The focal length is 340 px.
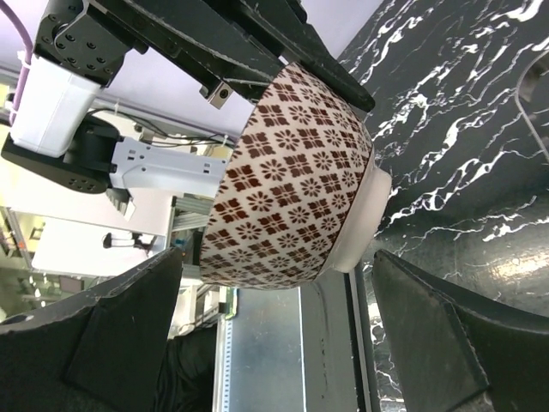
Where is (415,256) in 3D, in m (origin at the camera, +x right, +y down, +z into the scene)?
(0.162, 0.055, 0.395)

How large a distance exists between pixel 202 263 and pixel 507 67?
14.80 inches

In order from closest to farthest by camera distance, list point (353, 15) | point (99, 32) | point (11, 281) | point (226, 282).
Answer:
point (226, 282), point (99, 32), point (353, 15), point (11, 281)

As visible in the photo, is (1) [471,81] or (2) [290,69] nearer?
(2) [290,69]

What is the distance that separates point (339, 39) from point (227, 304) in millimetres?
666

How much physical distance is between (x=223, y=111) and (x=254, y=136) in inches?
28.75

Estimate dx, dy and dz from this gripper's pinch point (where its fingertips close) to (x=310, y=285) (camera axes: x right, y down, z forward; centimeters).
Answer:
(5.6, 10.8, 41.9)

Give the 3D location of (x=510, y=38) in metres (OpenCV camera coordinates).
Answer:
(0.241, -0.177, 0.343)

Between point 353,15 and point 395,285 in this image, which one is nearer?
point 395,285

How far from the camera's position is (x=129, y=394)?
0.322ft

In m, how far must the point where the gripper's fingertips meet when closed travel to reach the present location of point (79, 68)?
0.25

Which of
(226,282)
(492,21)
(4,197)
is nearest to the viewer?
(226,282)

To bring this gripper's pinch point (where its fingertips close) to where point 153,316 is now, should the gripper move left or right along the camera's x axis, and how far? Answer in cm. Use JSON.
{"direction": "left", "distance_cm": 4.1}

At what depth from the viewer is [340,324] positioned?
478 millimetres

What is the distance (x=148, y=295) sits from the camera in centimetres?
11.2

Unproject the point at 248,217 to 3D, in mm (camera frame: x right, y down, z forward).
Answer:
(-10, 3, 118)

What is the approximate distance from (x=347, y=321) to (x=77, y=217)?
196.9 centimetres

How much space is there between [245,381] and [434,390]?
71.6 centimetres

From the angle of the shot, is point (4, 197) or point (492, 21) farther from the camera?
point (4, 197)

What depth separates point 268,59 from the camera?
14.6 centimetres

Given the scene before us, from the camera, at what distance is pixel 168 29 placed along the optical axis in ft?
0.47

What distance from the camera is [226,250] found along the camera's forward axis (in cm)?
12.4

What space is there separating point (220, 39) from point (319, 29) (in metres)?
0.57

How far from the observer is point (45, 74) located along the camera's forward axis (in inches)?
11.43

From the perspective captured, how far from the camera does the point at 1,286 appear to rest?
3.94 meters

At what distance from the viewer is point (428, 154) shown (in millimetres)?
409

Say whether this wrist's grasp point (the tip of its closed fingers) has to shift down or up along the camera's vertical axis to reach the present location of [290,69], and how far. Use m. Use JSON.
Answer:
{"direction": "up", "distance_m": 0.075}
